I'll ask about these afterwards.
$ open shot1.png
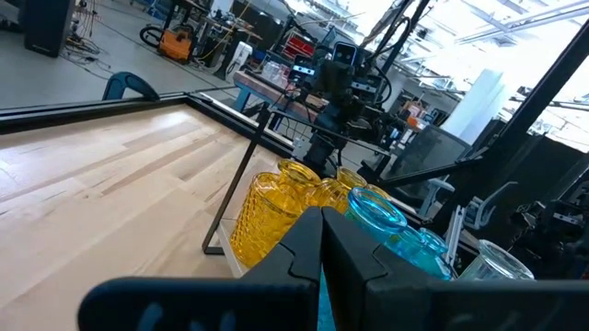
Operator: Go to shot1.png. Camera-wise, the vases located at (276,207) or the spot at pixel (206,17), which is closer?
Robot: the vases located at (276,207)
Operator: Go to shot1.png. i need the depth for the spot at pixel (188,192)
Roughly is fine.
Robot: roughly 43 cm
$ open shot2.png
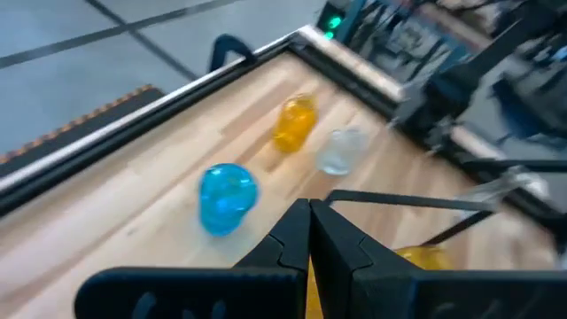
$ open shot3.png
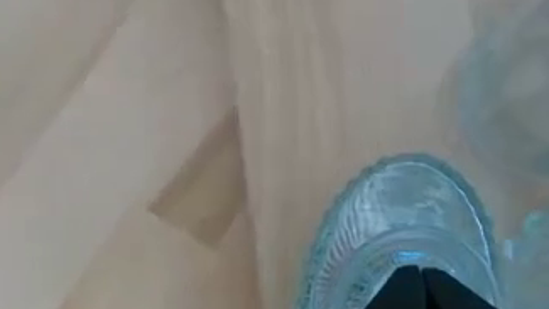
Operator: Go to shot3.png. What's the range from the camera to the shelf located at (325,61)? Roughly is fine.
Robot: roughly 19 cm
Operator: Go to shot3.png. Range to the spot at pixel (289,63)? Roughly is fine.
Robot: roughly 19 cm
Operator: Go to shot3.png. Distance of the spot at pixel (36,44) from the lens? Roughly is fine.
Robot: roughly 24 cm
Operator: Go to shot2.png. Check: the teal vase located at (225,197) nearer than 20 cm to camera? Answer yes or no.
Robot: no
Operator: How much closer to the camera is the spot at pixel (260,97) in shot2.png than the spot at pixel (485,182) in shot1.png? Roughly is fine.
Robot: 14 cm
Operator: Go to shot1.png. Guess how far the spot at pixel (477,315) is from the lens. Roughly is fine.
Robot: roughly 4 cm
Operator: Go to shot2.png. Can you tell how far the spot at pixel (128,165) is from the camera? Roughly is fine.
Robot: roughly 39 cm
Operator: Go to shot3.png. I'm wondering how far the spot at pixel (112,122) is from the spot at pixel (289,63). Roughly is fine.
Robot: roughly 8 cm
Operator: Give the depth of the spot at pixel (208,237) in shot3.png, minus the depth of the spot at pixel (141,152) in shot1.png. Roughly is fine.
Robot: -23 cm
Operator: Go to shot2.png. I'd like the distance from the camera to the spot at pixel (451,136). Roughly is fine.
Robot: roughly 72 cm
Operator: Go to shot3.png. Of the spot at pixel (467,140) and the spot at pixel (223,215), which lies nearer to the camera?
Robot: the spot at pixel (467,140)
